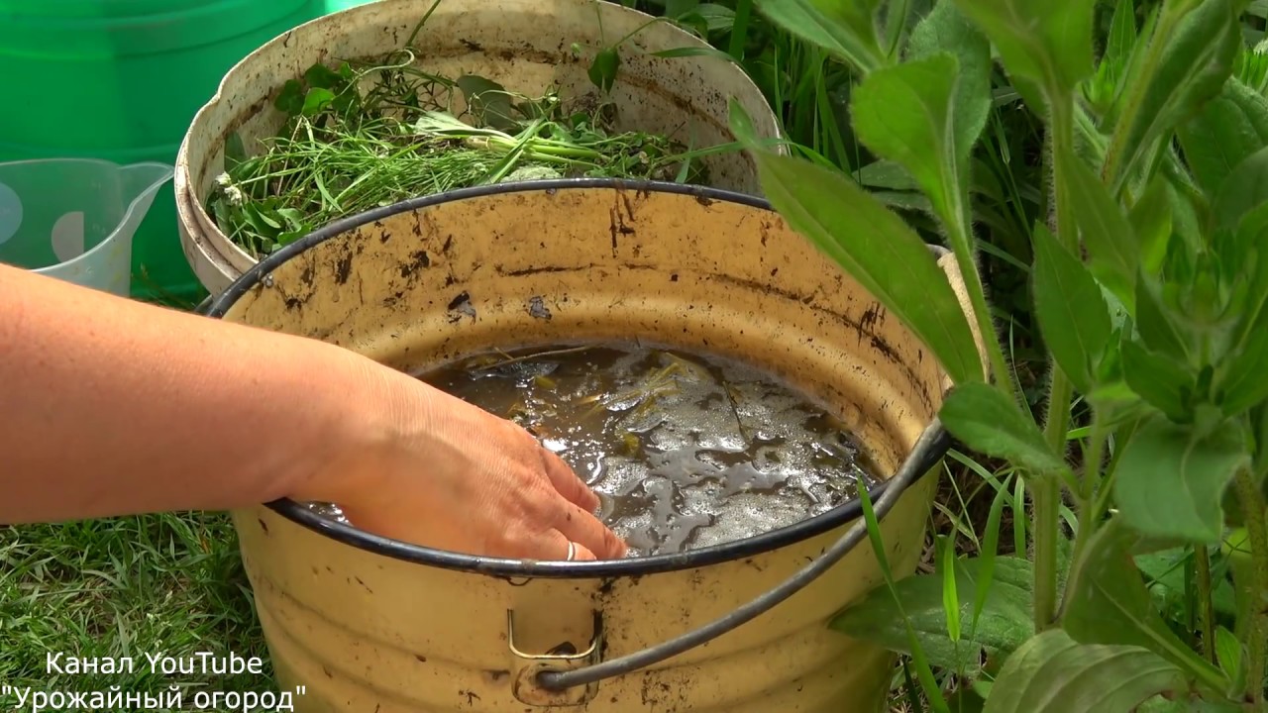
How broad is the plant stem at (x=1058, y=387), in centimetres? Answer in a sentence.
Width-wise, the plant stem at (x=1058, y=387) comes in at 0.8 cm.

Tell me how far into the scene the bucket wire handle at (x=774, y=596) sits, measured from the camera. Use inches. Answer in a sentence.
The camera is separated from the bucket wire handle at (x=774, y=596) by 28.1 in.

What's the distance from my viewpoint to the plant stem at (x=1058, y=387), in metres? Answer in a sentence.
The range from the camera to the plant stem at (x=1058, y=387) is 0.702 m.

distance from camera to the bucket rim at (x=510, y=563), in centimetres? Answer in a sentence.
The range from the camera to the bucket rim at (x=510, y=563) is 70.5 cm.

